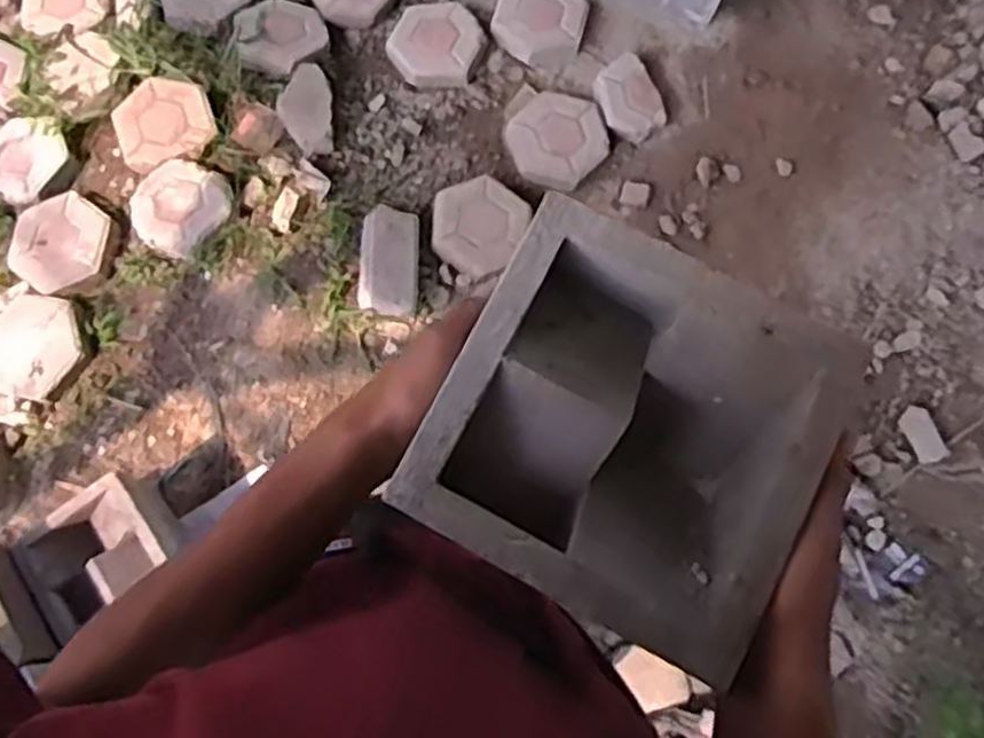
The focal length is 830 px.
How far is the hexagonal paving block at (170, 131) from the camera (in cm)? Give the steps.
Edges: (115, 136), (210, 105)
True size ≈ 20.8 cm
Apparent size = √((210 − 115)² + (136 − 105)²) = 100 px
Depth = focal length × true size ÷ apparent size = 830 × 20.8 ÷ 100 = 172.6 cm
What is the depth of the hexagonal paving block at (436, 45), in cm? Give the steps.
Edges: (385, 45), (485, 45)
True size ≈ 22.5 cm
Apparent size = 485 − 385 = 100 px
Depth = focal length × true size ÷ apparent size = 830 × 22.5 ÷ 100 = 186.8 cm
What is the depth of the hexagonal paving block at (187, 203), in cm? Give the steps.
Edges: (219, 173), (147, 246)
True size ≈ 20.9 cm
Apparent size = √((219 − 147)² + (246 − 173)²) = 103 px
Depth = focal length × true size ÷ apparent size = 830 × 20.9 ÷ 103 = 168.4 cm
